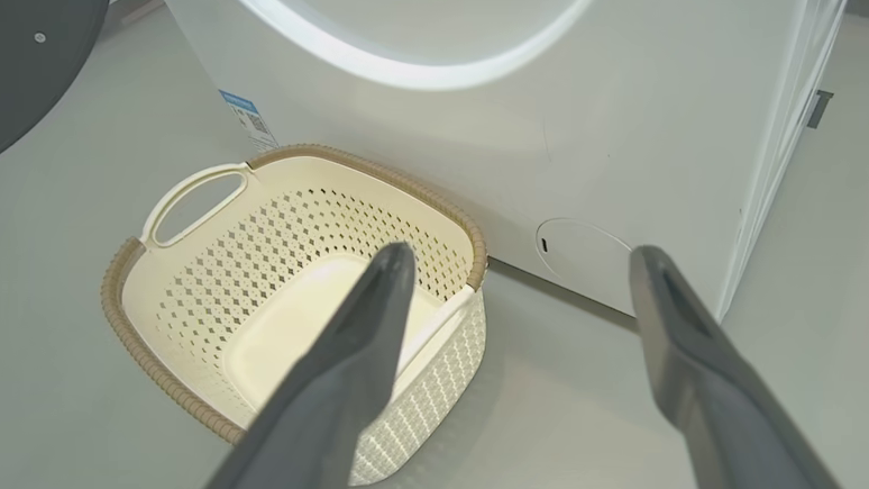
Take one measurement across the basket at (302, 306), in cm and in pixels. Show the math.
Physical span: about 24.4 cm
Opposite edges: (211, 428), (401, 174)
Apparent span = sqrt((401 - 211)^2 + (428 - 174)^2) = 317 px
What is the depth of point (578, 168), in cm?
40.2
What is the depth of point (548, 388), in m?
0.50
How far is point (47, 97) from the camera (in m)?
0.46
